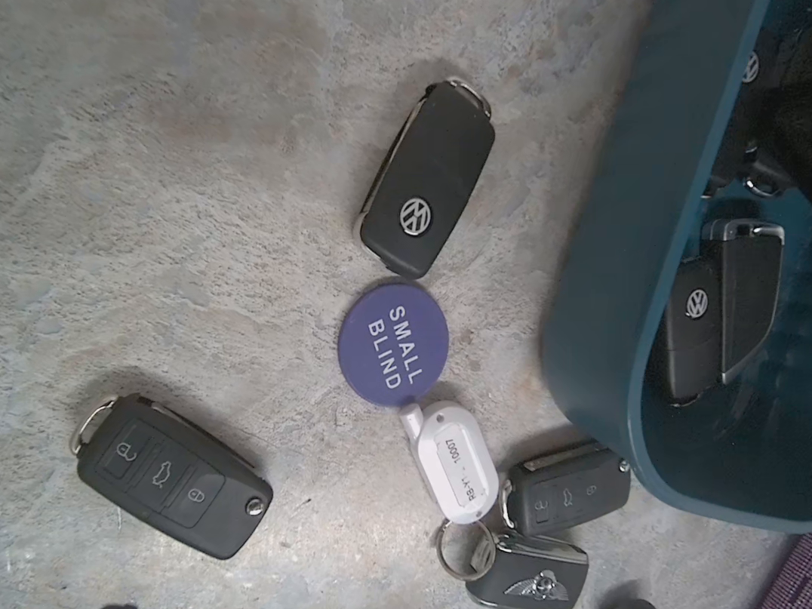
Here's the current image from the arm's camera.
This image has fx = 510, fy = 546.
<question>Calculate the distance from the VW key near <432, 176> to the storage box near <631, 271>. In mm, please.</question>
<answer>78</answer>
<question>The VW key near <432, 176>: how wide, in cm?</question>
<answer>3.4</answer>
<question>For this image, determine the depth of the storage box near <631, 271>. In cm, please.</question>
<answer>18.2</answer>
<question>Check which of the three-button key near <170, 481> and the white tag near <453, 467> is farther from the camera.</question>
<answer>white tag</answer>
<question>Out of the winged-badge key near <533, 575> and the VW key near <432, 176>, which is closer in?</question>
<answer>VW key</answer>
